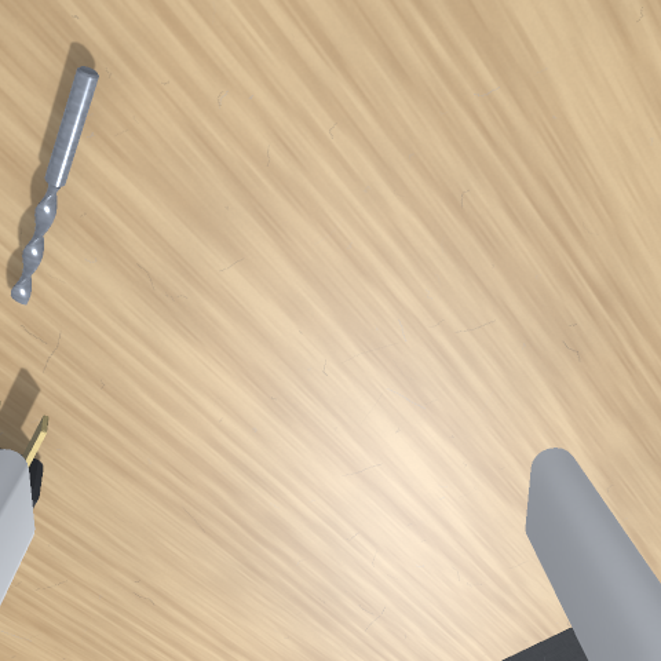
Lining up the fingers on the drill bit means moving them 5 cm to the left and 5 cm up.
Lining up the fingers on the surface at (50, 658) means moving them 8 cm to the left and 12 cm down.
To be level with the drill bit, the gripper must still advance 4 cm.
